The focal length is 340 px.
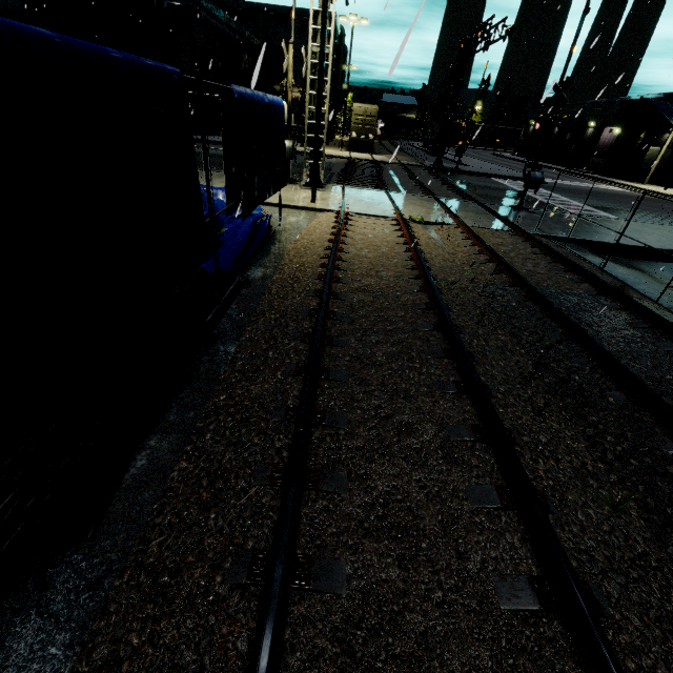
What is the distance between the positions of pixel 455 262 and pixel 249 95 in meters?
6.10

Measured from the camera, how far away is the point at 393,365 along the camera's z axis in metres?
4.68

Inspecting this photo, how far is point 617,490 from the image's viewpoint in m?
3.46

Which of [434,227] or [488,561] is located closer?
[488,561]

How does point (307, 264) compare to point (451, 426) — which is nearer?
point (451, 426)

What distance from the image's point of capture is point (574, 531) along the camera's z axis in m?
2.91

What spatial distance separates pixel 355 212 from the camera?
12.2 metres

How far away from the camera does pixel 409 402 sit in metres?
4.09

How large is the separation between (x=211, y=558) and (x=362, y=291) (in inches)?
197

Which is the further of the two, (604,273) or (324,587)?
(604,273)

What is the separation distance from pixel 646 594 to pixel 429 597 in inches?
68.6

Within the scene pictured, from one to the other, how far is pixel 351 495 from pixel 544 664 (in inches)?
63.4

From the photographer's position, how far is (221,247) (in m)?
8.01

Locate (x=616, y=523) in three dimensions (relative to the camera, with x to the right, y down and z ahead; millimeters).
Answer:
(2583, 1720, 3102)

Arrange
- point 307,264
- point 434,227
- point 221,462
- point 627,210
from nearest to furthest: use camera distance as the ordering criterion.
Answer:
point 221,462 < point 307,264 < point 434,227 < point 627,210

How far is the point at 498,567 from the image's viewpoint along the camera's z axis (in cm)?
262

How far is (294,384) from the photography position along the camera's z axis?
4113 millimetres

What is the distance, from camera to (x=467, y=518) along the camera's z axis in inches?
115

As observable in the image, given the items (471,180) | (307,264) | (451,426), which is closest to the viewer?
(451,426)

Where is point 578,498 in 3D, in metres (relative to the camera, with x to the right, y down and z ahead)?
(2.32, 1.56, 3.22)

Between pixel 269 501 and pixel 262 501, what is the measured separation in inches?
2.4

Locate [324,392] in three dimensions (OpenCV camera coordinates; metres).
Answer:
(-0.15, 0.68, 4.05)

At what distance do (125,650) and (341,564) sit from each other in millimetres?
1425
